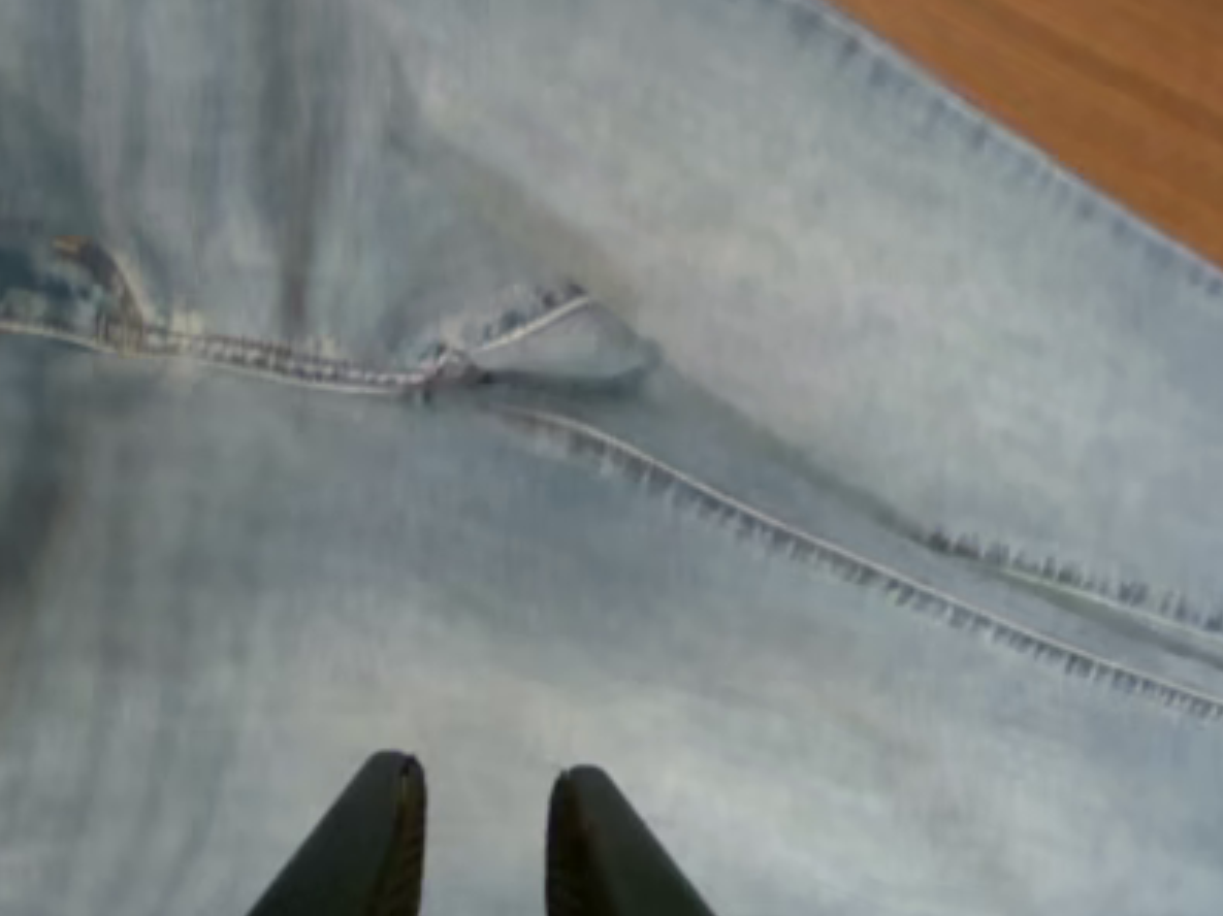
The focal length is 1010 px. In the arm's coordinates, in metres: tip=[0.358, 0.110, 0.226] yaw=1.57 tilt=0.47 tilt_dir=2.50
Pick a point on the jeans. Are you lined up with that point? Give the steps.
Jeans: pixel (286, 332)
Going straight down, the gripper lands at: (274, 491)
Error right in the picture: about 0.004 m
Error up in the picture: about 0.051 m
Picture right, in the arm's axes = (cos(yaw), sin(yaw)) = (cos(1.57), sin(1.57)) = (0.001, 1.000)
Picture up, in the arm's axes = (-sin(yaw), cos(yaw)) = (-1.000, 0.001)
Move = error right * picture right + error up * picture up = 0.004 * (0.001, 1.000) + 0.051 * (-1.000, 0.001) = (-0.051, 0.004) m
New position = tip + move = (0.358, 0.110) + (-0.051, 0.004) = (0.307, 0.114) m
Distance to move = sqrt((-0.051)^2 + 0.004^2) = 0.051 m
Lined up (within 0.02 m)? 0.051 >= 0.02, so no
